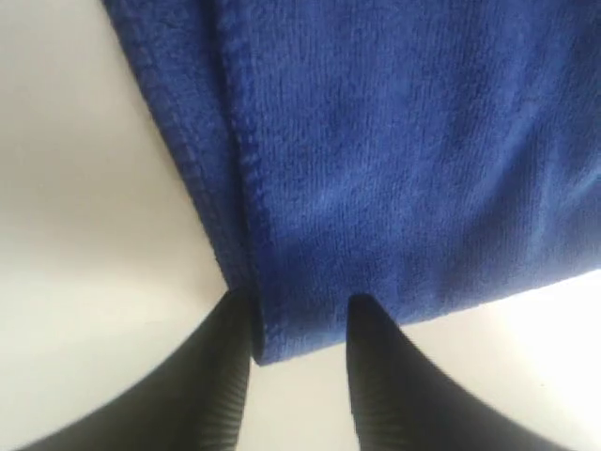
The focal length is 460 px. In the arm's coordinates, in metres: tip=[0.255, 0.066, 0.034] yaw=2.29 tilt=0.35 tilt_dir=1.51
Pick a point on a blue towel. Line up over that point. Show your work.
Blue towel: pixel (399, 150)
Where the gripper would land: (284, 292)
Offset right in the image ≈ 0.034 m
Offset up in the image ≈ 0.036 m
Image right, in the arm's axes = (cos(yaw), sin(yaw)) = (cos(2.29), sin(2.29)) = (-0.659, 0.752)
Image up, in the arm's axes = (-sin(yaw), cos(yaw)) = (-0.752, -0.659)
Move = offset right * image right + offset up * image up = 0.034 * (-0.659, 0.752) + 0.036 * (-0.752, -0.659) = (-0.049, 0.002) m
Goal = tip + move = (0.255, 0.066) + (-0.049, 0.002) = (0.206, 0.068) m
Length of the move = sqrt((-0.049)^2 + 0.002^2) = 0.049 m
Lined up to begin with (within 0.02 m)? 0.049 >= 0.02, so no
